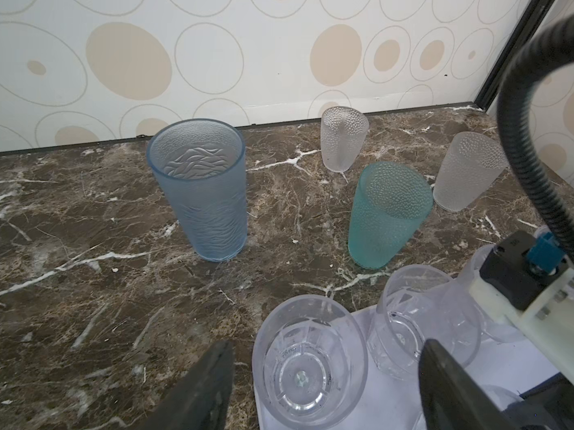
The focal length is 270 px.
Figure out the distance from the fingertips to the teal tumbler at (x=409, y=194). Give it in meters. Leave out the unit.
0.232
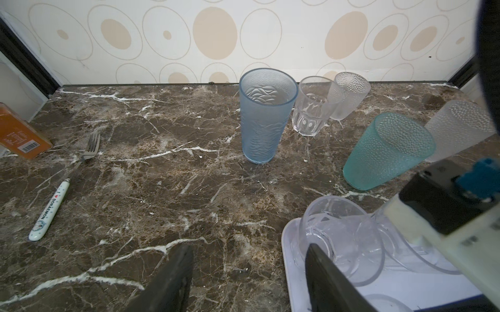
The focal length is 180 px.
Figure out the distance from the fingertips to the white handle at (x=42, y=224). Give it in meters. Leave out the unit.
0.335
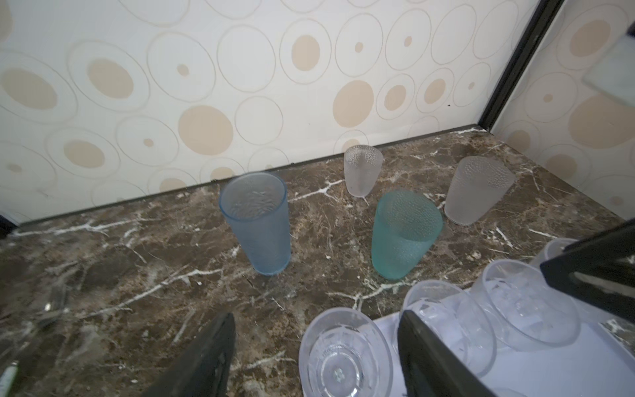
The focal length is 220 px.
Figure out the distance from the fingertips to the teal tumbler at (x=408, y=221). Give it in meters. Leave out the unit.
0.219
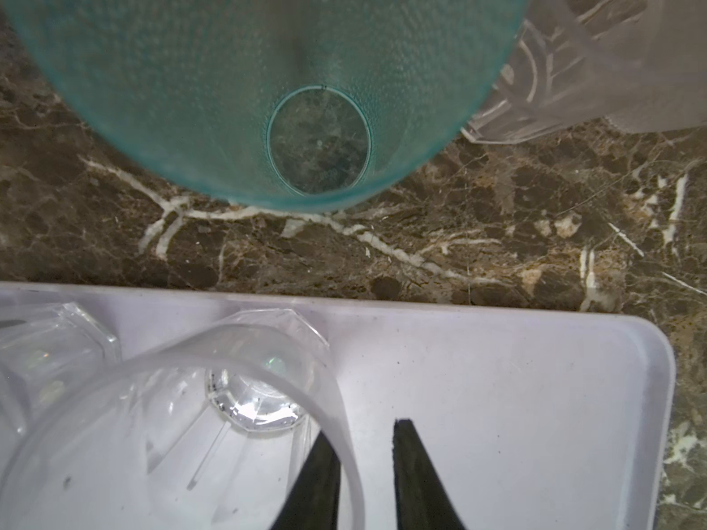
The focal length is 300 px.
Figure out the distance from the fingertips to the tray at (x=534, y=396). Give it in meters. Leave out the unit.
0.131
